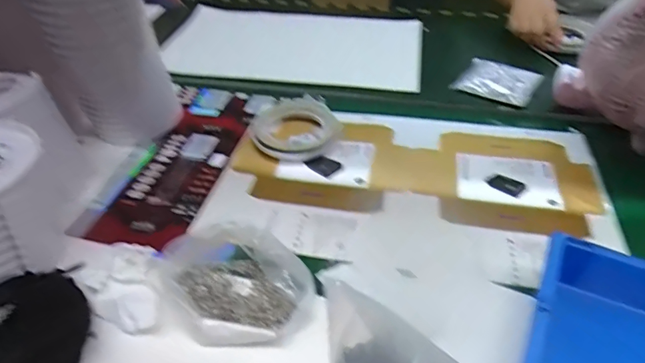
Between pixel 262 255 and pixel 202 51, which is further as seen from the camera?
pixel 202 51

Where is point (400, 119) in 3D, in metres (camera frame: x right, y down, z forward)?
(0.119, -0.095, 0.725)

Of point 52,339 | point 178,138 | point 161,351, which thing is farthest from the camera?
point 178,138

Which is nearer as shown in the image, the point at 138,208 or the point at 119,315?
the point at 119,315

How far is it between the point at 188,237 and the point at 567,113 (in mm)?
603

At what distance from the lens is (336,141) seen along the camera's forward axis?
26.55 inches

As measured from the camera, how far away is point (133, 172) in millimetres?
651

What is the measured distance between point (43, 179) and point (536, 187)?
569 mm

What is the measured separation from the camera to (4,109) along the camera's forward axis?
48.6 cm

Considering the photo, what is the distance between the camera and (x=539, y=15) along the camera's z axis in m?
0.836

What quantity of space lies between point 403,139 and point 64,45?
481 mm

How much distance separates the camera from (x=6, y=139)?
495 mm

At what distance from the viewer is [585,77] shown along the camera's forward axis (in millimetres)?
666

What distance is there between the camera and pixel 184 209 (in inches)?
23.17

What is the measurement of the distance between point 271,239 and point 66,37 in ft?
1.294

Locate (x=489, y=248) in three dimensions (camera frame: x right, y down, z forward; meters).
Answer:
(0.190, 0.076, 0.538)

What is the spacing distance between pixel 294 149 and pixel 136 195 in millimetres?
221

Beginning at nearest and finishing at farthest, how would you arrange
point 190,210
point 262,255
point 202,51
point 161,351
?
point 161,351 < point 262,255 < point 190,210 < point 202,51

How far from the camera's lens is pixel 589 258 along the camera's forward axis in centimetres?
43.7

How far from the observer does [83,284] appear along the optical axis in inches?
19.00

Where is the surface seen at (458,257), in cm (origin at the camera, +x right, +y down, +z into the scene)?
(15.3, 8.5, 53.1)

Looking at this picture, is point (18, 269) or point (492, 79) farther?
point (492, 79)

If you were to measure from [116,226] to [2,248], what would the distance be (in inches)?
5.37
